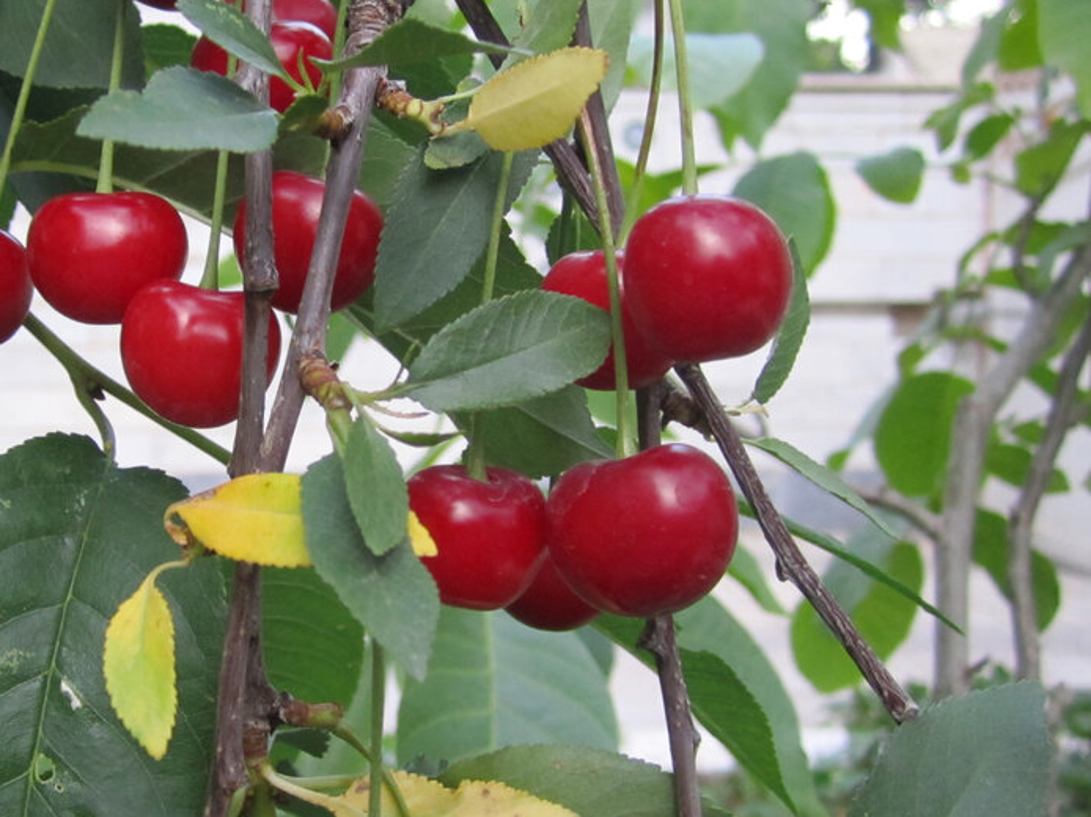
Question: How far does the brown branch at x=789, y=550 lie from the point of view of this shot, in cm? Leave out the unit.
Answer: 22.5

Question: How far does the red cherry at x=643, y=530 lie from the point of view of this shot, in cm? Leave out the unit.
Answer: 21.6

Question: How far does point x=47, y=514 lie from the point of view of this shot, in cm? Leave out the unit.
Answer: 25.5

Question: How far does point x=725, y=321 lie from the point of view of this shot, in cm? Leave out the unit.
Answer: 21.5

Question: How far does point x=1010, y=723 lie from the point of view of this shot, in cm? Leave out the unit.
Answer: 23.4

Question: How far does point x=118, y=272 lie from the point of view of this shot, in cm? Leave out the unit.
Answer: 25.4

